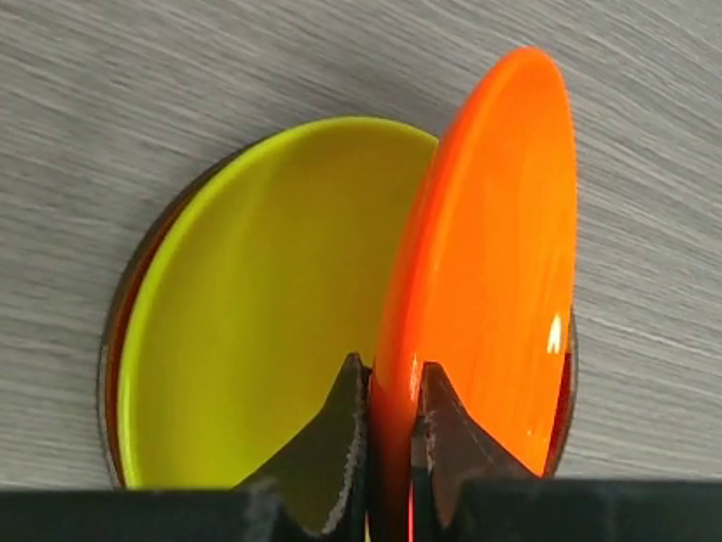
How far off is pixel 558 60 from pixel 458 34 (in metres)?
0.045

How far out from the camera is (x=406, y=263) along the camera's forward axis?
0.393 feet

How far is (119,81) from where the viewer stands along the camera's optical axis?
206 millimetres

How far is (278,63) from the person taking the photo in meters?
0.223

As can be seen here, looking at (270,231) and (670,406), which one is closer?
(270,231)

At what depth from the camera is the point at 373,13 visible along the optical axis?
0.236m

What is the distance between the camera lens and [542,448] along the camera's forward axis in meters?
0.217

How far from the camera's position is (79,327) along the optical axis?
7.86 inches

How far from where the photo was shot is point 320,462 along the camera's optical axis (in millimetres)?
91

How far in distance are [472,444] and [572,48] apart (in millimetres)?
215

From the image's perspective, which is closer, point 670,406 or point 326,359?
point 326,359

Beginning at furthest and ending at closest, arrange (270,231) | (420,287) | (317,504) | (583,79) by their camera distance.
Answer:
(583,79) → (270,231) → (420,287) → (317,504)

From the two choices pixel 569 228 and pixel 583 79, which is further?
pixel 583 79

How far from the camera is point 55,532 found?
1.34 inches

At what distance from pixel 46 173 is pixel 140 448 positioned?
83 millimetres

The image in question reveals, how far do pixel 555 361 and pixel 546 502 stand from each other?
18.8 centimetres

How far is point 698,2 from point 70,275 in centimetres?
27.6

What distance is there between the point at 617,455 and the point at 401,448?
0.194 metres

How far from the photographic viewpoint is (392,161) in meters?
0.196

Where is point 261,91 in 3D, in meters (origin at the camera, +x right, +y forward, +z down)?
(-0.031, 0.221, -0.056)

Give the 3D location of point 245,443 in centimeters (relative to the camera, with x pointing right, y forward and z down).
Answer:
(-3.1, 18.7, 4.7)

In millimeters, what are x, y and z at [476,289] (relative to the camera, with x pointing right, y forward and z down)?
(31, 181, 5)

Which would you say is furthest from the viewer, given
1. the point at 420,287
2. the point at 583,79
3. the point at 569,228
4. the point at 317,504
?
the point at 583,79
